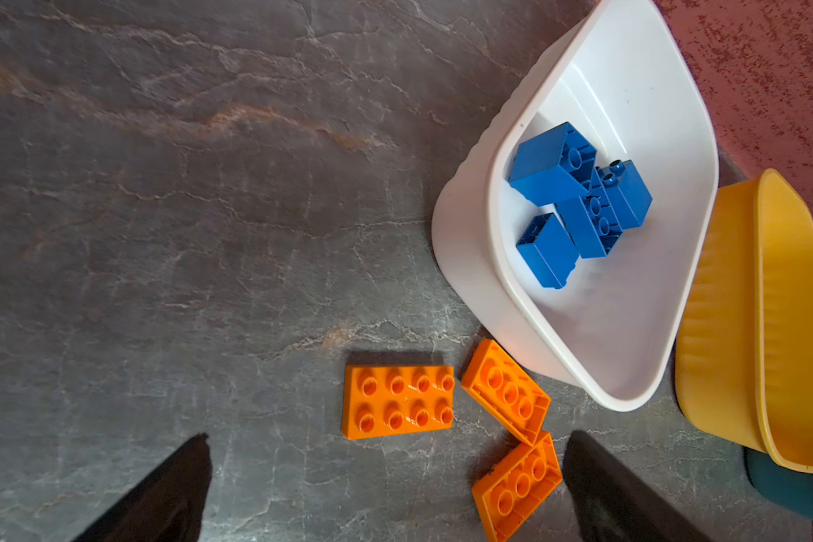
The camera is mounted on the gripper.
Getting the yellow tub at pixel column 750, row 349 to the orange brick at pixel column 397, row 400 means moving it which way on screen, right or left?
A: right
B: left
B
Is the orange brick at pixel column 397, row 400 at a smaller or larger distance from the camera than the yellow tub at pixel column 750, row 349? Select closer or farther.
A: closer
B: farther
A
